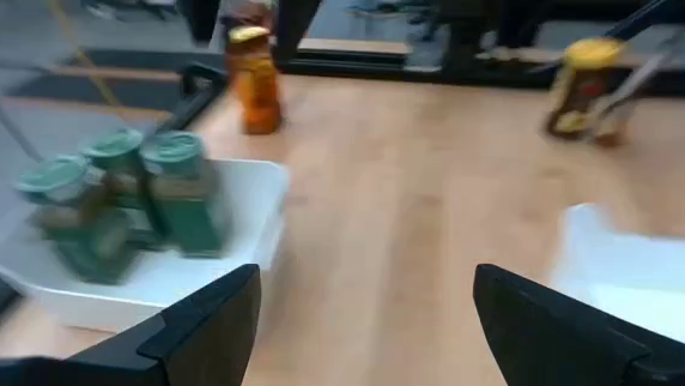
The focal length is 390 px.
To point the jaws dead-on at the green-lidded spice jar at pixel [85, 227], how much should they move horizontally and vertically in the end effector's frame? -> 19.8 centimetres left, 5.1 centimetres down
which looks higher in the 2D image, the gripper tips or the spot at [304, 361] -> the gripper tips
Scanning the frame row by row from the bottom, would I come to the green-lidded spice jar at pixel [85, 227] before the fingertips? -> no
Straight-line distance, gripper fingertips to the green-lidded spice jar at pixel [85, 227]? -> about 27.2 centimetres
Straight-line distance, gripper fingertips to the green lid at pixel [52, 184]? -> about 26.6 centimetres
